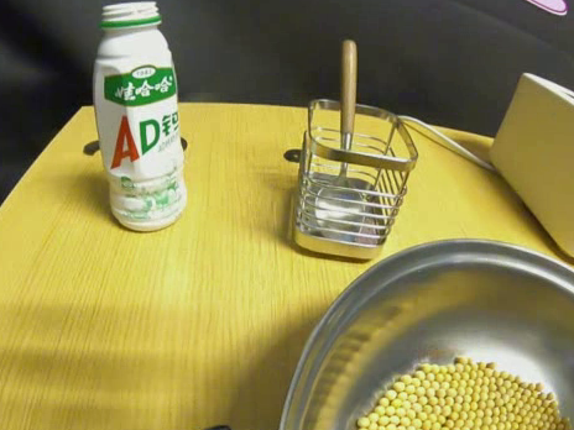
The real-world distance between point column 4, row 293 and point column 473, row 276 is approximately 32 cm.
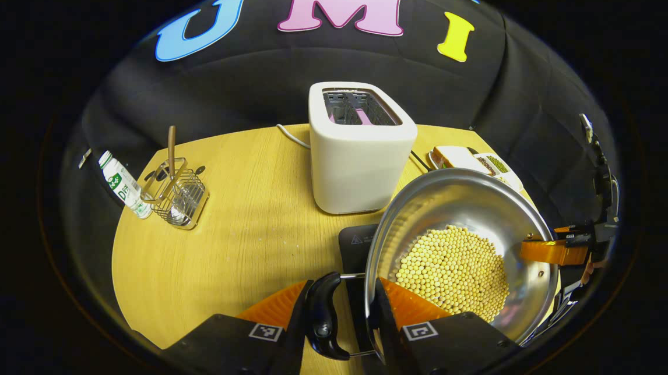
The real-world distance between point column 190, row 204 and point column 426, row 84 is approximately 77 cm.
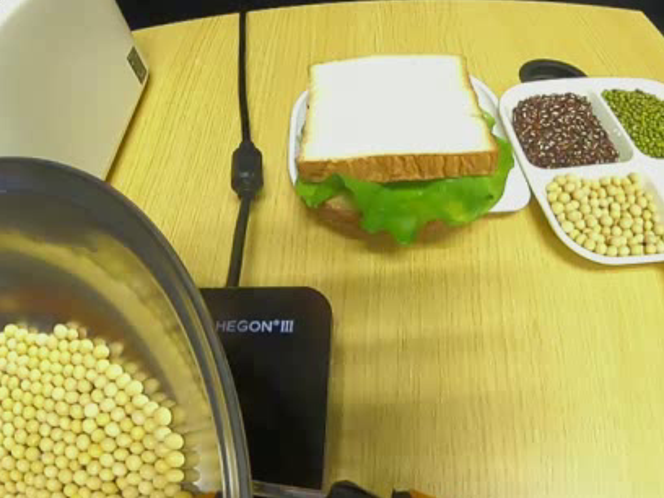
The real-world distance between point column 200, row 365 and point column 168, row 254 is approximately 4 cm.
